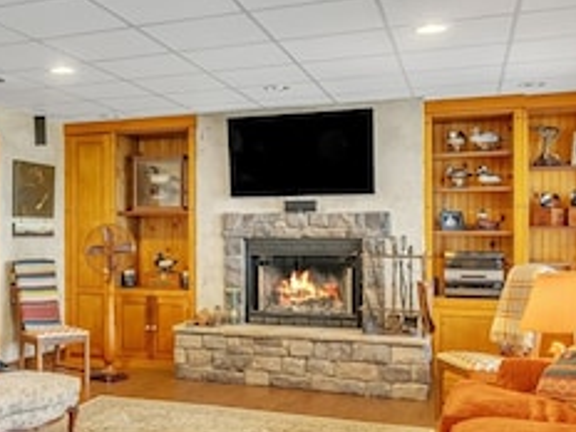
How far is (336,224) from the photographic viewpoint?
673 centimetres

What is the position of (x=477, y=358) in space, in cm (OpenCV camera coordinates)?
(114, 91, 498)

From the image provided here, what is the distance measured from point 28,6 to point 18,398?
201 cm

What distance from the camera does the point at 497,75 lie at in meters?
5.75

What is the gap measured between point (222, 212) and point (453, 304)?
2.16 m

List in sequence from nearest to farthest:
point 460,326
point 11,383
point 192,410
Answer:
point 11,383 → point 192,410 → point 460,326

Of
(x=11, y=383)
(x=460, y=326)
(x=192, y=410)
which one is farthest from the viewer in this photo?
(x=460, y=326)

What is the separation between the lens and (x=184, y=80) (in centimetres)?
538

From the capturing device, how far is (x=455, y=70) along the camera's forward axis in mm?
5495

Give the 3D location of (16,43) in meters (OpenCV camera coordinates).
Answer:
(-1.60, -1.02, 4.10)

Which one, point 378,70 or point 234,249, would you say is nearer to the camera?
point 378,70

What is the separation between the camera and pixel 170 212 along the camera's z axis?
7.14 meters

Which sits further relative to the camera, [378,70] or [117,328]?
[117,328]

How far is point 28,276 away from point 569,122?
15.6ft

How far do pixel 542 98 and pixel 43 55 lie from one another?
410 centimetres

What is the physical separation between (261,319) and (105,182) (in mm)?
2027

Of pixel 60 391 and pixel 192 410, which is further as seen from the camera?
pixel 192 410

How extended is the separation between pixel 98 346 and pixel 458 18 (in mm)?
4635

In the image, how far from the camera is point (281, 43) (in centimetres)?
449

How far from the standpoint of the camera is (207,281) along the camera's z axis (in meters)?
6.97

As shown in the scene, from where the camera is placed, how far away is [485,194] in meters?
6.90

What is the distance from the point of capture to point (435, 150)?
269 inches

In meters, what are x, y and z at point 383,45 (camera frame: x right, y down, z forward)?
(0.53, -1.02, 4.68)
